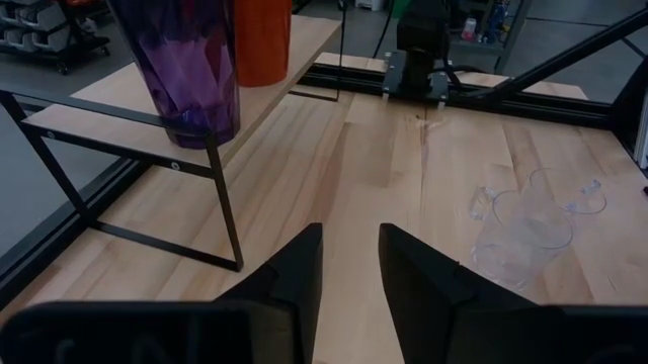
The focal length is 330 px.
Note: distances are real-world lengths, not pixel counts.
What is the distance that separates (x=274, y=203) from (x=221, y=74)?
21.8 cm

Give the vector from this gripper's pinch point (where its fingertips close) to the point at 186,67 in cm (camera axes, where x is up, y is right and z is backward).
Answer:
(10.0, -10.6, -11.4)

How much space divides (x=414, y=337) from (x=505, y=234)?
391 millimetres

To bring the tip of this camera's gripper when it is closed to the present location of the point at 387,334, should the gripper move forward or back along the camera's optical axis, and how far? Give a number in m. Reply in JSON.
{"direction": "forward", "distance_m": 0.200}

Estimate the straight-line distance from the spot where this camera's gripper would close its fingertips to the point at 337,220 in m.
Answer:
0.304

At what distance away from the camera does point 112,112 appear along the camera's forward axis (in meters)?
0.255

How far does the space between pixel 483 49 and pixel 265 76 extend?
2.843 m

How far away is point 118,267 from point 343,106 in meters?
0.449

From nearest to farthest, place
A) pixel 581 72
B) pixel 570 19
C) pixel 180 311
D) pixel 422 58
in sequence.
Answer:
pixel 180 311 < pixel 422 58 < pixel 581 72 < pixel 570 19

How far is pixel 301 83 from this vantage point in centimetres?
69.7

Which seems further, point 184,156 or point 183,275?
point 183,275

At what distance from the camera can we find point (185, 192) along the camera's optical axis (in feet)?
1.443

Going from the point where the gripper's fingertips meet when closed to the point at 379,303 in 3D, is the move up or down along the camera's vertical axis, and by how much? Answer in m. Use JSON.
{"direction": "down", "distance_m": 0.102}

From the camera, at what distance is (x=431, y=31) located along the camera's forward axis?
1.786 ft

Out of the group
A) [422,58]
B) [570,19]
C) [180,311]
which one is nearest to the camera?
[180,311]

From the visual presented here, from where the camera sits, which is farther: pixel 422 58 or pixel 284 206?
pixel 422 58

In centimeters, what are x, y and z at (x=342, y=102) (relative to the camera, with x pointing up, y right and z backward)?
(16.2, 3.2, -64.4)

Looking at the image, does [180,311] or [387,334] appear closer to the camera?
[180,311]

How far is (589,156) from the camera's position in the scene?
541 millimetres

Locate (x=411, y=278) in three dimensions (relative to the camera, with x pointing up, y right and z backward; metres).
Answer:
(-0.022, 0.020, -0.076)

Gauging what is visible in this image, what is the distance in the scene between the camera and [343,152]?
0.519 meters

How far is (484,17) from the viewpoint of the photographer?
113.41 inches

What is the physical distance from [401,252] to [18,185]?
6.488 feet

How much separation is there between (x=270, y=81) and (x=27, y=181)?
1744 mm

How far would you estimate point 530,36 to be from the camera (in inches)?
125.54

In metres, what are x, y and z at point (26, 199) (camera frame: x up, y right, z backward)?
(-0.063, -1.304, -1.412)

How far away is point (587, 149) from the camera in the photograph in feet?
1.833
